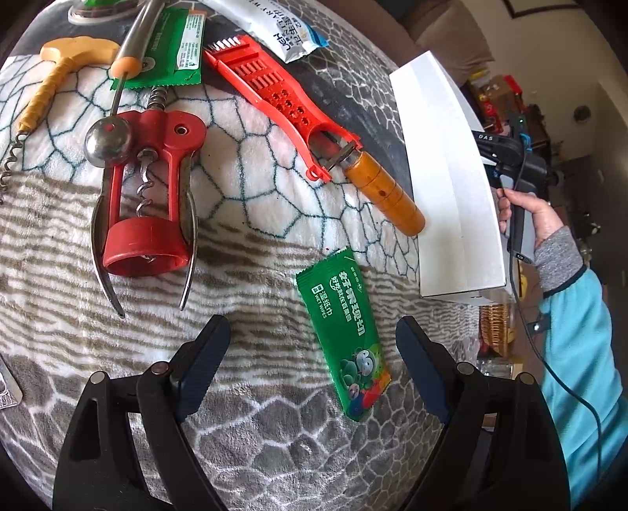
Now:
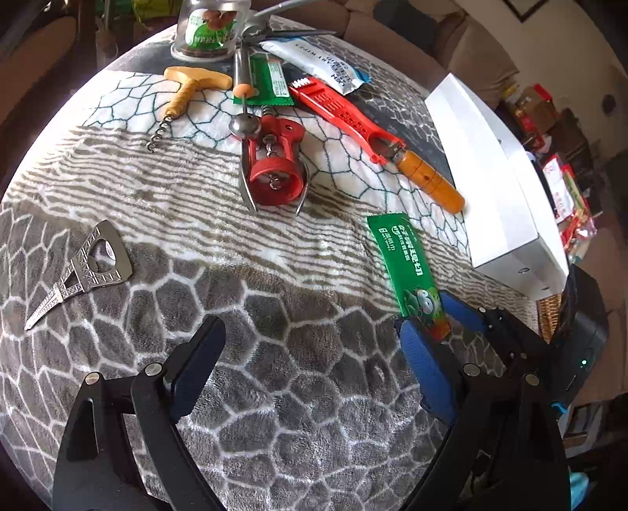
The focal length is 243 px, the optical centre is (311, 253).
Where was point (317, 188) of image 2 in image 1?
[219, 233]
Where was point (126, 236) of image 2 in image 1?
[1, 347]
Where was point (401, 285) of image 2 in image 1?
[337, 354]
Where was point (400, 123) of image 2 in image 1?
[357, 104]
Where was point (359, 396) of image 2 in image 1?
[285, 474]
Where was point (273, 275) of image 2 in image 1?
hidden
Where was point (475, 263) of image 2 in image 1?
[424, 292]
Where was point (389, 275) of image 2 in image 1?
[319, 344]
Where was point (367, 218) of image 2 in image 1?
[294, 273]
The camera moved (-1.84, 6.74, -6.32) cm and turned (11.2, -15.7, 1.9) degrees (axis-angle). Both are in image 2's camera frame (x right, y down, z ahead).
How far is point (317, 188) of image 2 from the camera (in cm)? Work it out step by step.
In image 1: (219, 233)
Lens distortion: small
Corrected for the turn = (219, 233) rotated by (-11.2, 15.7, -1.9) degrees = (290, 283)
Shift in y = 283 - 188 = 95 px
Pixels from centre = 283 - 253 = 30 px
Depth = (focal length × move down - pixels from centre × move ahead) / shift = (243 × 6.74 - 30 × (-6.32)) / 95 = (1637.82 - (-189.6)) / 95 = 1827.42 / 95 = 19.2 cm
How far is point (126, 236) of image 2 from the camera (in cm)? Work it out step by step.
In image 1: (1, 347)
Lens distortion: too large to triangulate
Depth ≈ 11.8 cm
